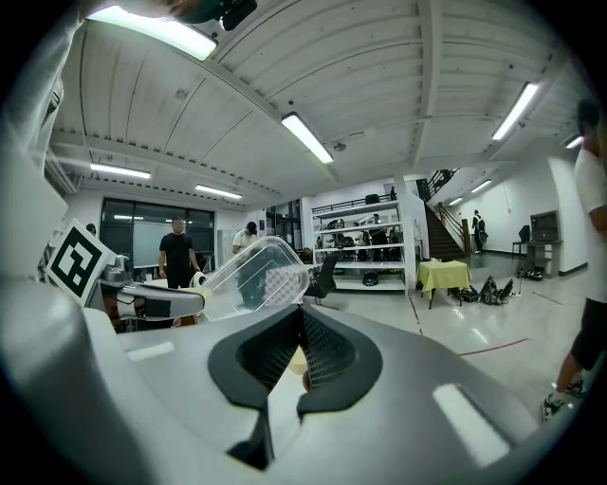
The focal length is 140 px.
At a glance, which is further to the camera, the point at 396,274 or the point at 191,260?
the point at 396,274

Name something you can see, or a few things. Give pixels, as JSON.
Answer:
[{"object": "clear plastic lid", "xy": [249, 279]}]

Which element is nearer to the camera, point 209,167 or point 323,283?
point 323,283

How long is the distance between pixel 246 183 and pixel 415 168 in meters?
4.321

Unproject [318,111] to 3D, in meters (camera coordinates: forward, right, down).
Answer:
(1.624, 0.218, -1.759)

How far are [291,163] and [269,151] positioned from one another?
2.098ft

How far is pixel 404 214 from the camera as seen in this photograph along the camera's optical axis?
108.27 inches

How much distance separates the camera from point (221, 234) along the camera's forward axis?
484.1cm

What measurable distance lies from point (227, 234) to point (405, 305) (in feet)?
18.301

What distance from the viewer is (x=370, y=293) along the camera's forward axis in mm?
2827

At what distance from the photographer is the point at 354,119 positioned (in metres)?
1.761

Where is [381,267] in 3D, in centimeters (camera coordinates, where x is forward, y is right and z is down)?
(261.9, 157.7, 61.6)

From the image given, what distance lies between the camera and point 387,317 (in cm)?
178.1

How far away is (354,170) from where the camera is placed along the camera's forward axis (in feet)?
11.219

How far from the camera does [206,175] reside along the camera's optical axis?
269.0 centimetres

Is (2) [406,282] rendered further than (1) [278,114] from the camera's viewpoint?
Yes

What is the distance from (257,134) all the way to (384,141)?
7.558ft

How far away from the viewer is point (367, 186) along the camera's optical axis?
7384 millimetres
